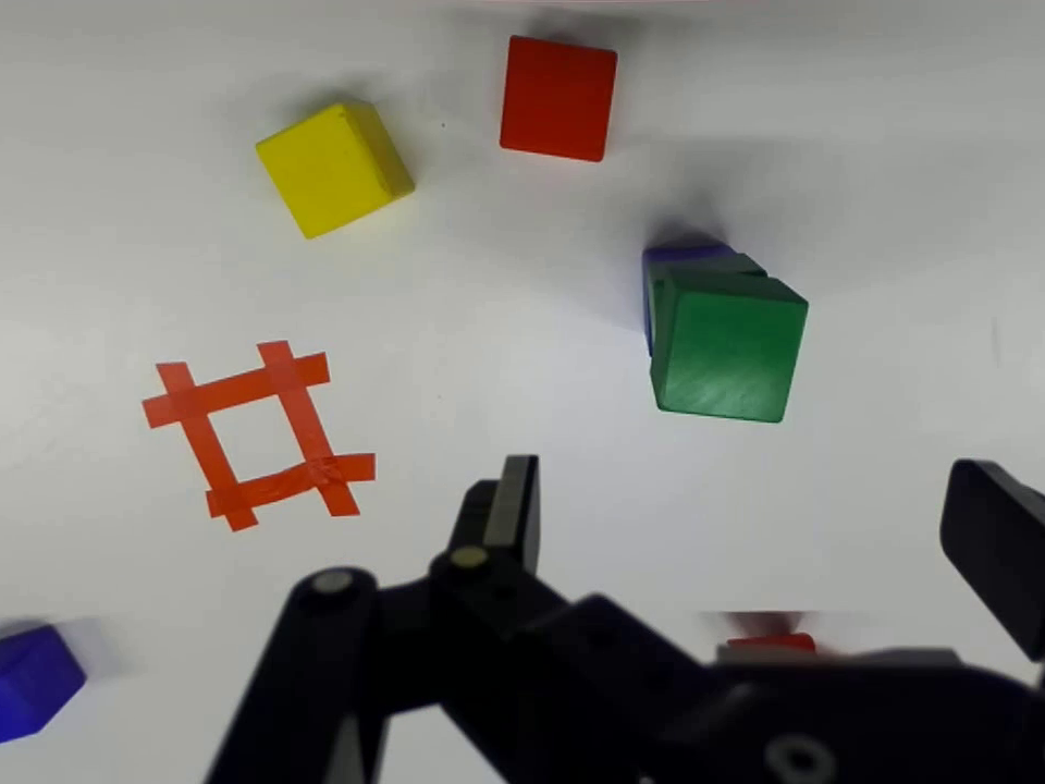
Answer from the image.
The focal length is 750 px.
Suppose the wrist-camera picture is spun 180 degrees. Of the yellow cube at (330, 159) or the blue block at (16, 684), which ends up closer to the image's bottom? Answer in JSON.
=> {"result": "the yellow cube"}
Which way, right or left, should the green block at (732, 317) be pushed, as seen from the camera, to bring it to the middle of the picture? Answer in JSON.
=> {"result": "left"}
To narrow the gap between the red cube at (557, 99) and the blue block at (16, 684) by nudging only the blue block at (16, 684), which side of the blue block at (16, 684) do you touch, left or right, in the camera's view? Answer in JSON.
=> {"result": "left"}
If you stood in front of the camera looking at it, would the green block at (732, 317) be on your right? Answer in JSON.
=> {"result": "no"}
If a box is put right beside the yellow cube at (330, 159) on its right-hand side in the picture, is it horizontally closer to the red cube at (557, 99) than the yellow cube at (330, 159) is? Answer in JSON.
=> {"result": "yes"}
To touch the blue block at (16, 684), would the camera have to travel farther than the green block at (732, 317) is from it? Answer in JSON.
=> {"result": "yes"}
